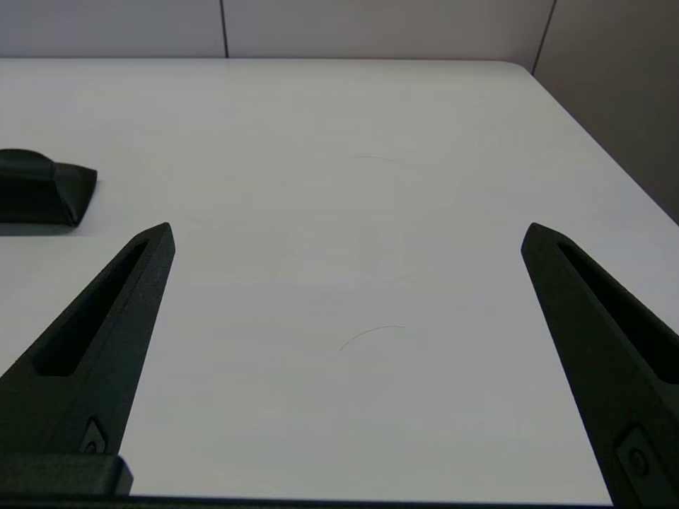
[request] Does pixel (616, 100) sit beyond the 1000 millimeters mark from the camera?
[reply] nope
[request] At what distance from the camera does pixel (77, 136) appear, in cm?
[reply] 46.4 centimeters, roughly.
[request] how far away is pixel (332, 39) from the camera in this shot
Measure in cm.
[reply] About 61.0 centimeters from the camera.
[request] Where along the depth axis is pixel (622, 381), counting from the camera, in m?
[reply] The camera is 0.089 meters from pixel (622, 381).
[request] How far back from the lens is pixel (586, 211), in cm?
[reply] About 39.6 centimeters from the camera.
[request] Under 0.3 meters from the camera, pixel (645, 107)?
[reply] nope
